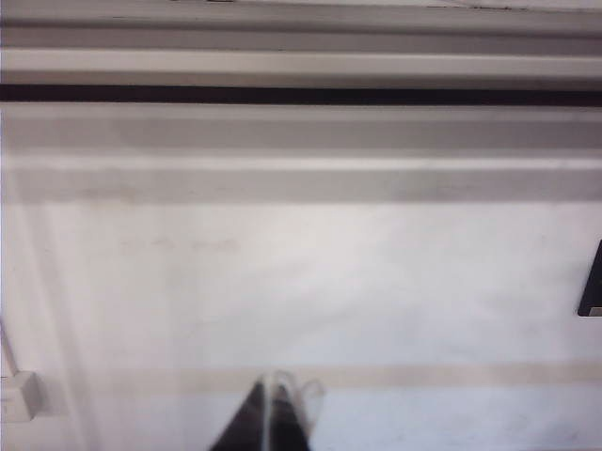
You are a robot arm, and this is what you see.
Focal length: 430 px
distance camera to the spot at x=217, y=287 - 406 millimeters
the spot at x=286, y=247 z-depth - 394 millimeters
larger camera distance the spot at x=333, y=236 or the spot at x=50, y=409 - The spot at x=50, y=409
